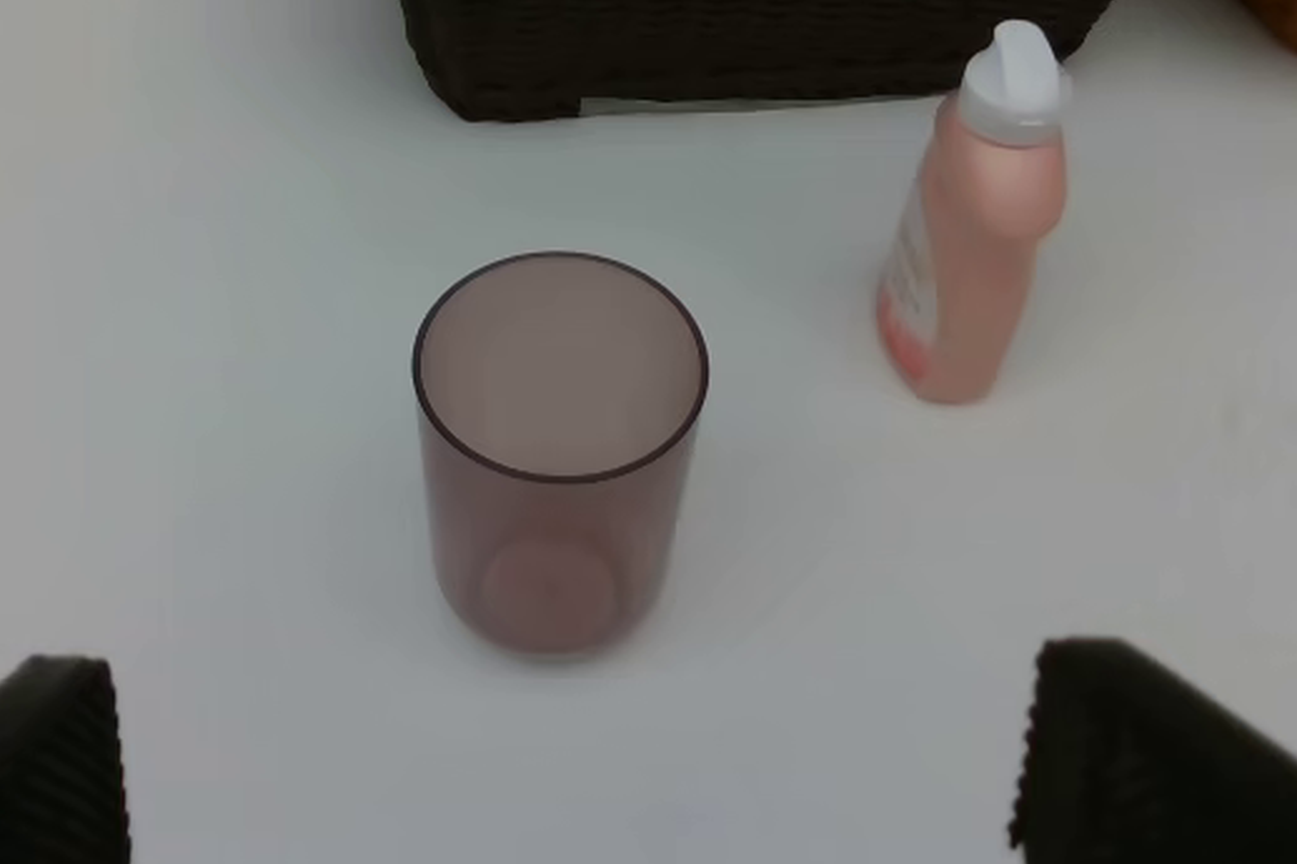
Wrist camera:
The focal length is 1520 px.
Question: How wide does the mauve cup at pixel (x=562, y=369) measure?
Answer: around 2.4 in

